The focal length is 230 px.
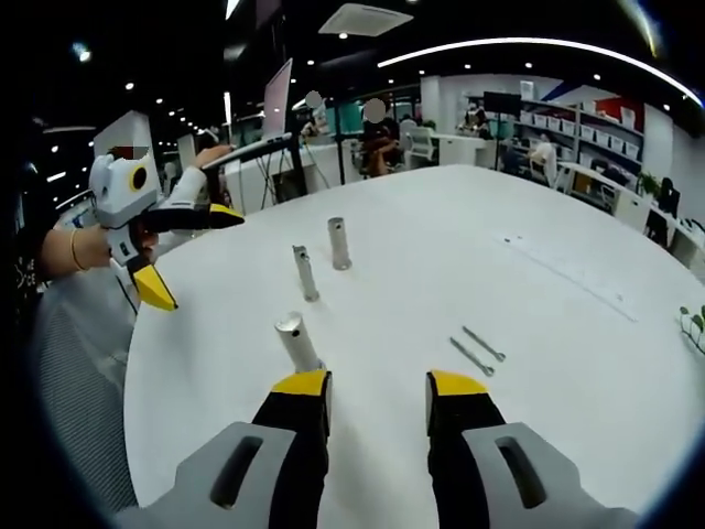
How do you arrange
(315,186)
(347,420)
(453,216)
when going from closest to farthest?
(347,420), (453,216), (315,186)

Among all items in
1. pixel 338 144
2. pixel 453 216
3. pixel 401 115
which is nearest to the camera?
pixel 453 216

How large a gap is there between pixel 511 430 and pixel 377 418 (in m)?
0.117

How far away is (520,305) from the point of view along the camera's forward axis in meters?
0.218

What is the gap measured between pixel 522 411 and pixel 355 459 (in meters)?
0.130

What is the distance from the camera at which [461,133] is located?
379.8 centimetres

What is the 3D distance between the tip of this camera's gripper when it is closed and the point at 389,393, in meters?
0.050

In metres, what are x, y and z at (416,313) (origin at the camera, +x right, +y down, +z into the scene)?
(0.050, 0.045, 0.228)

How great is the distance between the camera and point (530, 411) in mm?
124

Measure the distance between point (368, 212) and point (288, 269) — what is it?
0.723 ft

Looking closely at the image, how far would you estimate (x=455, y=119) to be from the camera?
4499 mm

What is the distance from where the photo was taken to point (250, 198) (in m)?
1.781

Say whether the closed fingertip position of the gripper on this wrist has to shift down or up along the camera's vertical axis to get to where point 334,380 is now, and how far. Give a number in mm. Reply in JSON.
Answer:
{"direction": "down", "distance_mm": 28}

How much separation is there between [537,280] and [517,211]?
0.905 ft

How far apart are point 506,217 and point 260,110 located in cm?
540.6

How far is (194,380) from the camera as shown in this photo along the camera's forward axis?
162mm

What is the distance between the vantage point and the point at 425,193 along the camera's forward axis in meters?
0.547

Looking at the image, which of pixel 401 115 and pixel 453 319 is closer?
pixel 453 319

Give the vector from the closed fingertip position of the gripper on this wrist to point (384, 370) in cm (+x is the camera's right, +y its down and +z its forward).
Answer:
(1.0, 2.1, 5.2)

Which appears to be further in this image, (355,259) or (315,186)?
(315,186)

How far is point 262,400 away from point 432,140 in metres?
3.862

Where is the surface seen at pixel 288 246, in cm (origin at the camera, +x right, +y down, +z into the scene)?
(-13.0, -3.7, 36.6)

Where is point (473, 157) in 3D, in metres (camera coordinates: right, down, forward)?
(1.592, -1.688, 2.981)

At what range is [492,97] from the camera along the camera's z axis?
2.507m

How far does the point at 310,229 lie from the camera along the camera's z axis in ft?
1.353

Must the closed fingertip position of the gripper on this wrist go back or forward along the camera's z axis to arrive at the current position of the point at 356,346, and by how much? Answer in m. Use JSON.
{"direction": "forward", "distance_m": 0.075}

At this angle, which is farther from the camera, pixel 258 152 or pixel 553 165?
pixel 553 165
